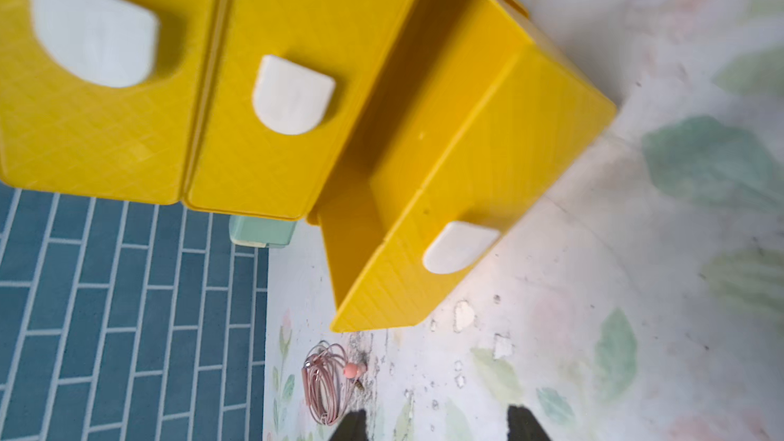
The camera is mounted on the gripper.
left/right shift for the drawer at (80, 138) (centimeters; count right as positive)	-16.5
forward distance from the gripper tips along the approach axis to the drawer at (80, 138) (centimeters)	10.2
